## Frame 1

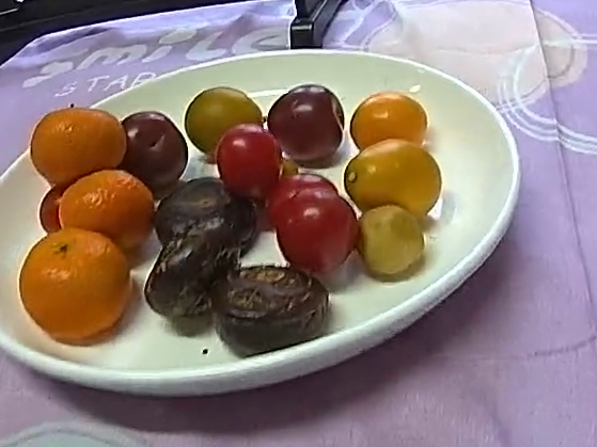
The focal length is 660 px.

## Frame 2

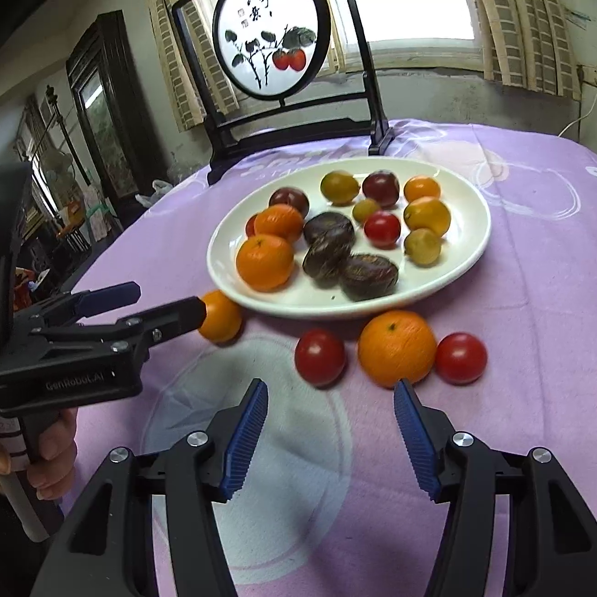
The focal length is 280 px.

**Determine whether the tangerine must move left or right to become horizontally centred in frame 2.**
left

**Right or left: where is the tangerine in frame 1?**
left

